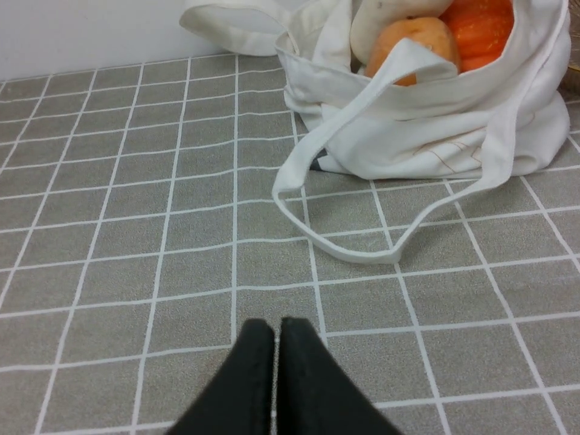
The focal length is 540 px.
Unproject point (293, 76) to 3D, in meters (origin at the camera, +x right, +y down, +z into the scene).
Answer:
(0.003, -0.101, 0.394)

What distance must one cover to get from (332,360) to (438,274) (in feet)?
0.746

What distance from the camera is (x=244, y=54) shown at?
0.543 metres

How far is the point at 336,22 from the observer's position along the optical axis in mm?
440

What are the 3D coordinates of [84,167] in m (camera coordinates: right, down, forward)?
(-0.160, -0.039, 0.421)

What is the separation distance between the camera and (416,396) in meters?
0.255

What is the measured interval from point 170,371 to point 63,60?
39.7 cm

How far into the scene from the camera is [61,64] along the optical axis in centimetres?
54.9

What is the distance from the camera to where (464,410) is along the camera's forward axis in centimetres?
24.9

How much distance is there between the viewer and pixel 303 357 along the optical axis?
9.6 centimetres

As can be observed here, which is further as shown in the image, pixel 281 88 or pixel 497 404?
pixel 281 88

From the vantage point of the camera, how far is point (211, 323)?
29.6cm

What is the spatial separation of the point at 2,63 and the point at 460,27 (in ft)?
1.425

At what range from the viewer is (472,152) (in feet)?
1.175

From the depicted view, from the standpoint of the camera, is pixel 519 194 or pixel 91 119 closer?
pixel 519 194

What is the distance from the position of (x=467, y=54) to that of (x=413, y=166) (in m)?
0.097

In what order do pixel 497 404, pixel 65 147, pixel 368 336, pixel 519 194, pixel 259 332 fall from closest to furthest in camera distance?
1. pixel 259 332
2. pixel 497 404
3. pixel 368 336
4. pixel 519 194
5. pixel 65 147

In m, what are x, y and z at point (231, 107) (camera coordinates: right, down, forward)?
(-0.051, -0.096, 0.474)

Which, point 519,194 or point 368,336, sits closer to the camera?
point 368,336

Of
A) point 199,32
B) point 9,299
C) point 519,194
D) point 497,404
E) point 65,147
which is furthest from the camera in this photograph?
point 199,32

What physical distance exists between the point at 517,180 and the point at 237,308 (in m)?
0.203

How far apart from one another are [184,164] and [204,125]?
0.181ft

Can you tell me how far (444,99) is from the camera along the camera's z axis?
35.3cm
